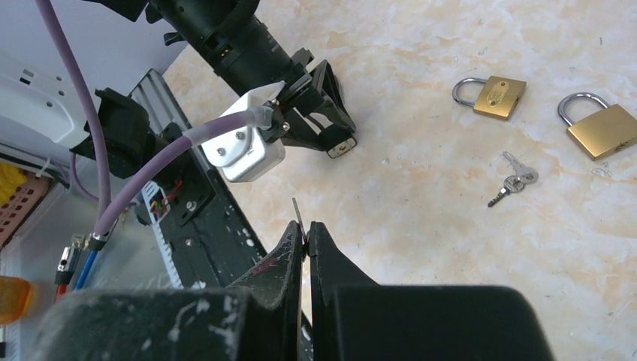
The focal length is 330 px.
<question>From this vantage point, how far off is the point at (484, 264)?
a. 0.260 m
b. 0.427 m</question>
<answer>a.</answer>
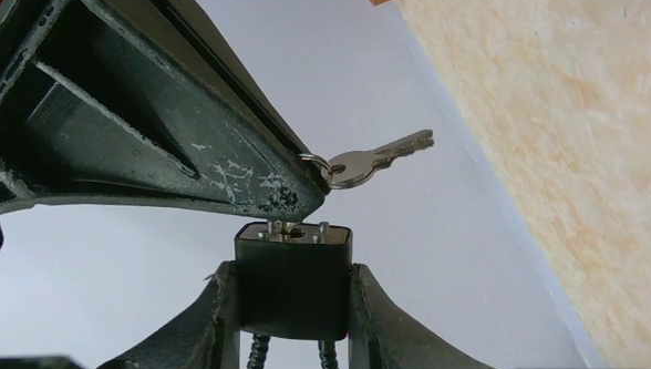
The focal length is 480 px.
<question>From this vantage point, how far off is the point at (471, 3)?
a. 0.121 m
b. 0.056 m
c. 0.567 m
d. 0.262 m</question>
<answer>c.</answer>
